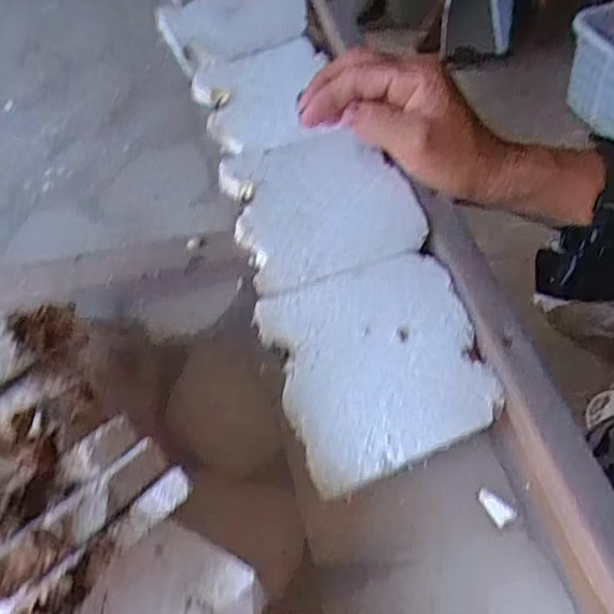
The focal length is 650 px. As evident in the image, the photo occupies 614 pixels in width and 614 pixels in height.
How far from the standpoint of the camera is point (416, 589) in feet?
1.028

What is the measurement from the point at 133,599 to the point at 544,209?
12.13 inches

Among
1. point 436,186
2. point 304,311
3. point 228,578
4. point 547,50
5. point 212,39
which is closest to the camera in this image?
point 228,578

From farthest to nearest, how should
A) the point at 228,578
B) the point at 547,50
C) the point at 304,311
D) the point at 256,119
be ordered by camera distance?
1. the point at 547,50
2. the point at 256,119
3. the point at 304,311
4. the point at 228,578

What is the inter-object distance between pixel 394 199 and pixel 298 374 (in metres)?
0.125

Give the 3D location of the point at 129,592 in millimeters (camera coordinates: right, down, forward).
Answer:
(-71, 115, 260)

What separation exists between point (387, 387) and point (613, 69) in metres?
1.796

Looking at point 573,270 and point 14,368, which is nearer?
point 14,368

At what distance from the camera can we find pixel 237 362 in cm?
37.4

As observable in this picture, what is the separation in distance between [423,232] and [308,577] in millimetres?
195

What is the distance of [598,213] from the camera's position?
389 millimetres

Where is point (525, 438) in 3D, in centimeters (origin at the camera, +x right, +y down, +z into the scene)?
(10.5, 6.4, 31.1)

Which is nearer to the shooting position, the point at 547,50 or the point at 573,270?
the point at 573,270

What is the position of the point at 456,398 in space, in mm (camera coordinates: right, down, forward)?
(73, 45, 318)

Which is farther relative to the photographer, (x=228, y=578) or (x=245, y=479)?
(x=245, y=479)

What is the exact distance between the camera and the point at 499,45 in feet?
6.158

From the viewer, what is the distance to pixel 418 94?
0.365m

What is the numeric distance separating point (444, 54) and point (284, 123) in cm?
175.1

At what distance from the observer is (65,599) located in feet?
0.700

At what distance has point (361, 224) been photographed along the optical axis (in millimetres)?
371

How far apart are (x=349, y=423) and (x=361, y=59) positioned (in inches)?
8.31

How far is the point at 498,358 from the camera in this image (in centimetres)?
32.6

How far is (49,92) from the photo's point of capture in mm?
471
